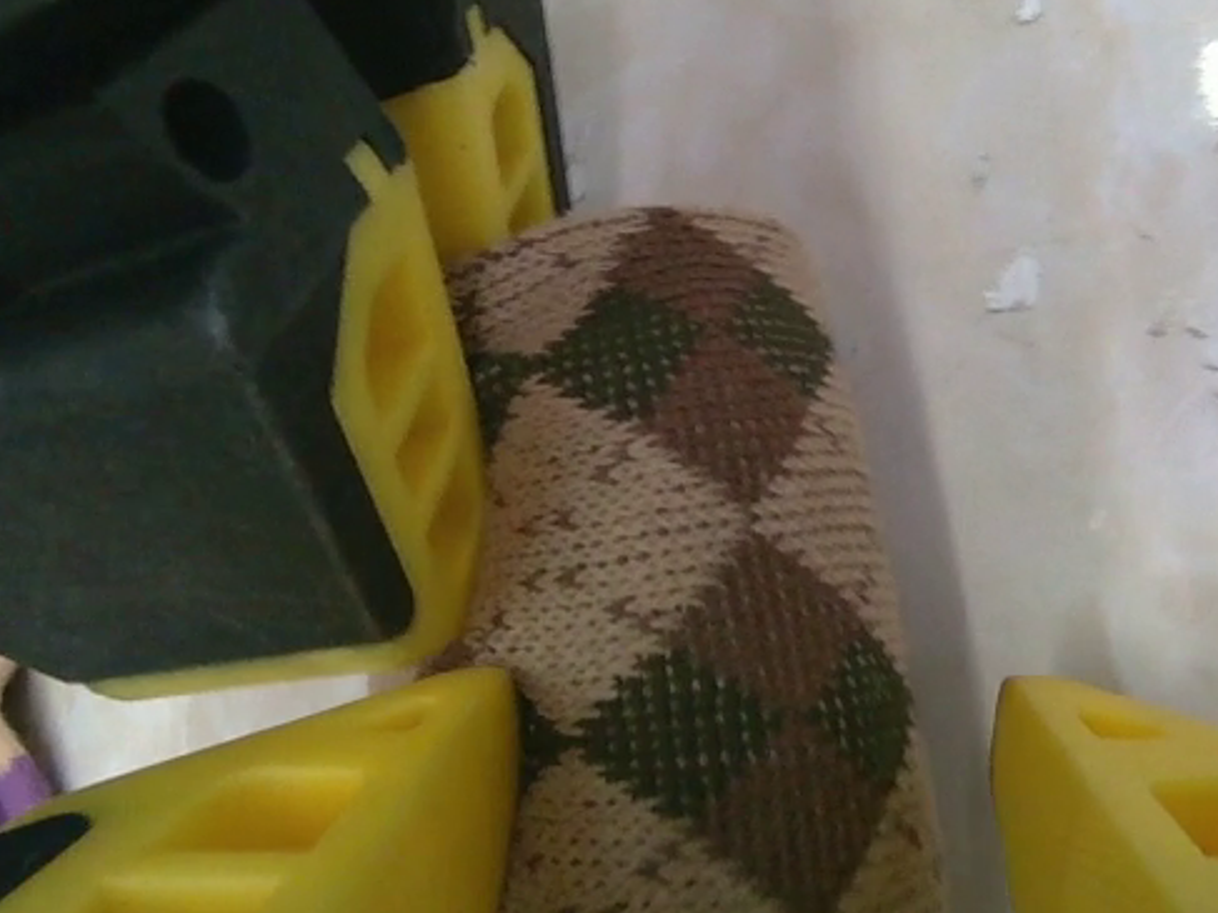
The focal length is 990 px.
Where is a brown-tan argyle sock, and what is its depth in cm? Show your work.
Location: (694, 609)
Edge pixels: (463, 636), (887, 561)
Apparent size = √((887 - 463)² + (636 - 561)²) = 431 px
Actual size ≈ 4.1 cm
Depth = focal length · actual size / apparent size = 990 · 4.1 / 431 = 9.4 cm
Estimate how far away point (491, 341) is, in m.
0.095
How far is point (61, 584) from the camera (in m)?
0.075
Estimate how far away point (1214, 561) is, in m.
0.104
